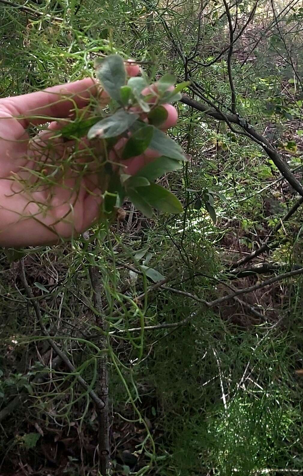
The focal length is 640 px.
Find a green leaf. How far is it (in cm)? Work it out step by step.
Location: (113, 125)
Edge pixels: (87, 136), (137, 114)
Size in the image = √((137 − 87)² + (136 − 114)²) = 55 px
Actual size ≈ 3.4 cm
Distance from the camera = focal length × actual size ÷ size in the image = 640 × 3.4 ÷ 55 = 39.6 cm
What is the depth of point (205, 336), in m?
0.875
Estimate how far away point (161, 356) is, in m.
0.902
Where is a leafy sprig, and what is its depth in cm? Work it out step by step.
Location: (136, 137)
Edge pixels: (120, 56), (147, 216)
Size in the image = √((147 − 120)² + (216 − 56)²) = 162 px
Actual size ≈ 10.4 cm
Distance from the camera = focal length × actual size ÷ size in the image = 640 × 10.4 ÷ 162 = 41.1 cm
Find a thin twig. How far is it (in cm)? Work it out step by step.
Location: (100, 369)
Edge pixels: (87, 232), (104, 475)
Size in the image = √((104 − 87)² + (475 − 232)²) = 244 px
Actual size ≈ 27.9 cm
Distance from the camera = focal length × actual size ÷ size in the image = 640 × 27.9 ÷ 244 = 73.2 cm
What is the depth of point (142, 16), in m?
0.696
